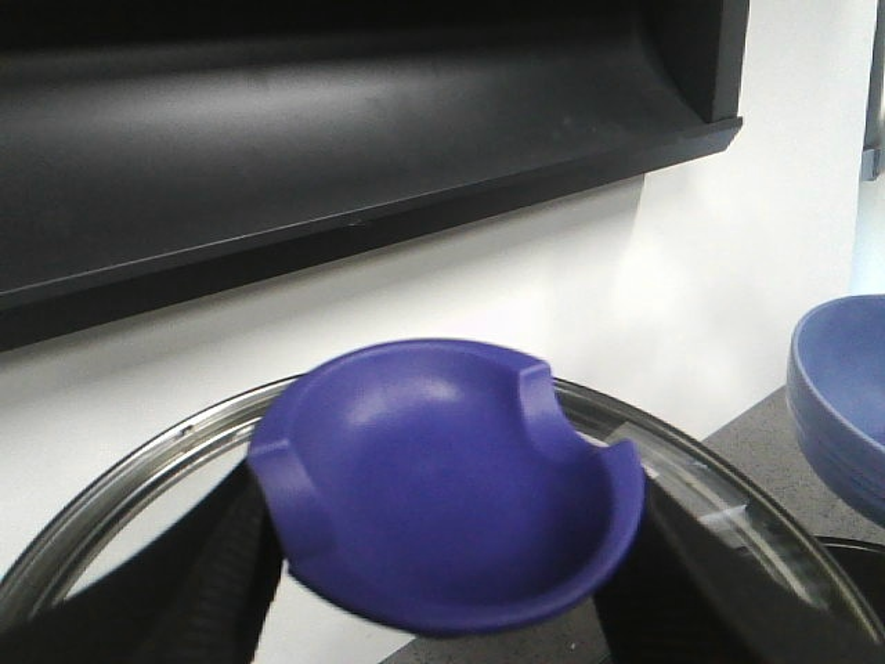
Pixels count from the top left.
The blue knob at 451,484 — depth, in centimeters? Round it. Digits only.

11

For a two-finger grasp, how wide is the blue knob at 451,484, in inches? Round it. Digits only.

2

